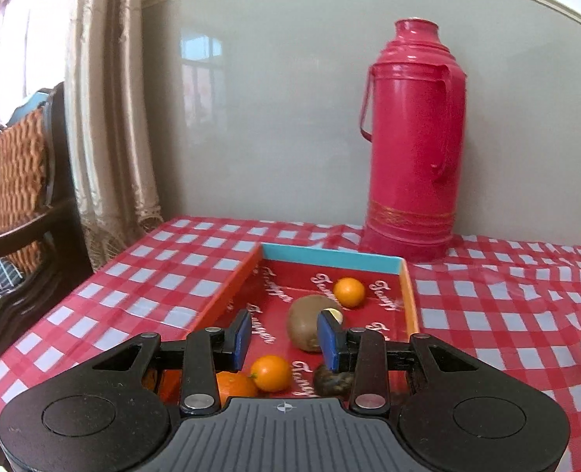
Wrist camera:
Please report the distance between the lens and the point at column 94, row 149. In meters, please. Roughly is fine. 0.48 meters
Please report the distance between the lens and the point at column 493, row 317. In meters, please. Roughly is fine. 0.28 meters
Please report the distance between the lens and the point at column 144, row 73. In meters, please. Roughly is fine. 0.54 meters
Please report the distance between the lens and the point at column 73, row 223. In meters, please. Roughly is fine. 0.57 meters
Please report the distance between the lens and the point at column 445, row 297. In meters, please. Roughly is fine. 0.33 meters
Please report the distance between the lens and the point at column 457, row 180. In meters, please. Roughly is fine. 0.36 meters
